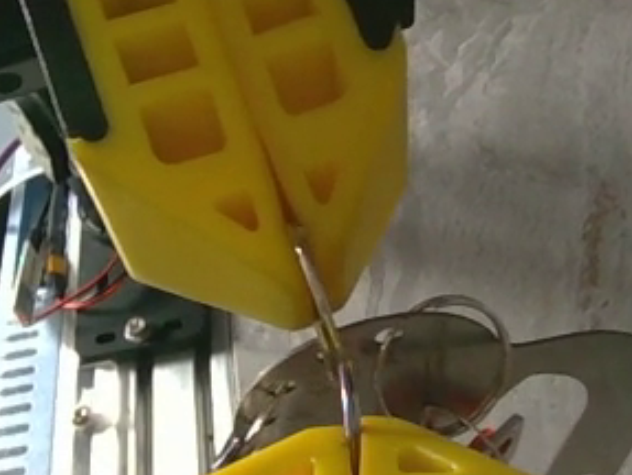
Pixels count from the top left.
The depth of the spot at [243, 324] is 46 cm.
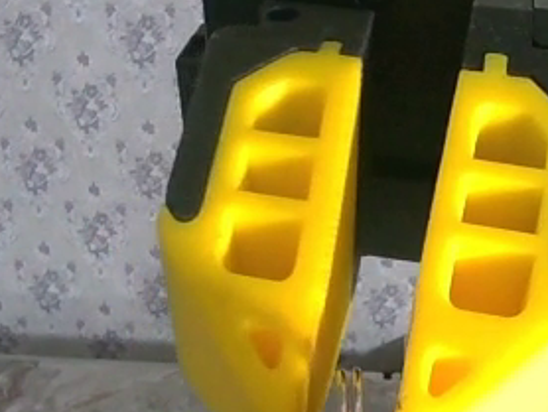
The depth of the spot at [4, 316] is 84 cm.
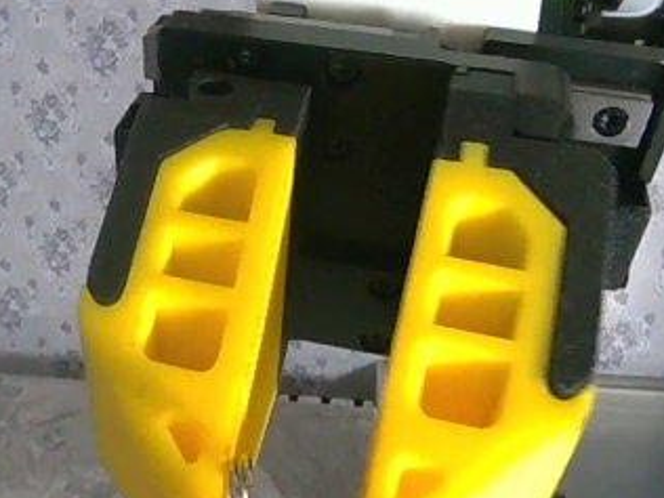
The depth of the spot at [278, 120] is 13 cm.
